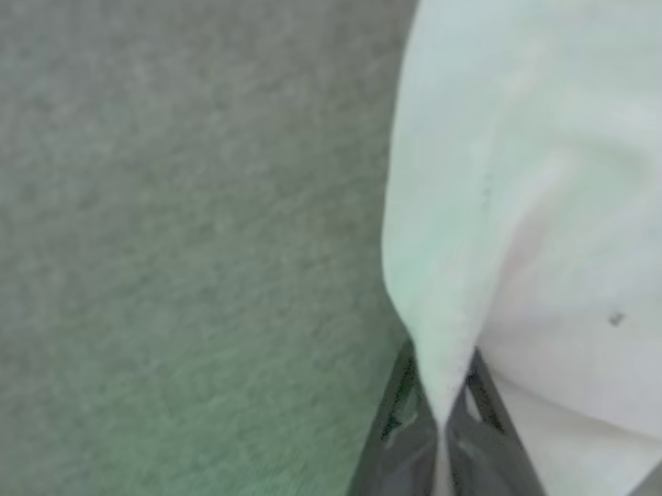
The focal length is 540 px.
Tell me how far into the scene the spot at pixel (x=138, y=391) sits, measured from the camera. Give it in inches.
4.8 in
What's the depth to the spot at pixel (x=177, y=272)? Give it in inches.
4.6 in
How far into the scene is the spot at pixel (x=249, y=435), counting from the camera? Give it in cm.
11.7 cm
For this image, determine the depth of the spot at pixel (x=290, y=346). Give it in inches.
4.5 in
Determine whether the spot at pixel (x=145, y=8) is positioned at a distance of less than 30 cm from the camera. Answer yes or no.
yes
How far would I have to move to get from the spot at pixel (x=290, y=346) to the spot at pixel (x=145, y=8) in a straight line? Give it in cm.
7.2 cm
